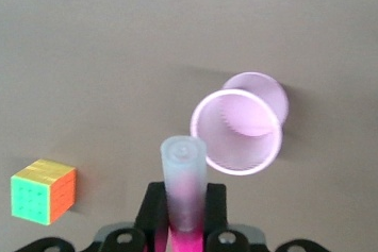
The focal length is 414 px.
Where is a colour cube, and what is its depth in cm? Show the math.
Pixel: (43, 192)
Opposite edges: (44, 159), (44, 224)
Size in pixels = 224 - 159 = 65 px
Physical size ≈ 9.0 cm
Depth = focal length · physical size / size in pixels = 414 · 9.0 / 65 = 57.3 cm
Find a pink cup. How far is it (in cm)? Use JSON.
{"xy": [238, 126], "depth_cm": 50.1}
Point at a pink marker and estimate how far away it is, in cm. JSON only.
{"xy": [185, 184], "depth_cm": 14.3}
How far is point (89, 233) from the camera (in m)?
0.604
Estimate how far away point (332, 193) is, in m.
0.490
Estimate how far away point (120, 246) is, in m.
0.115
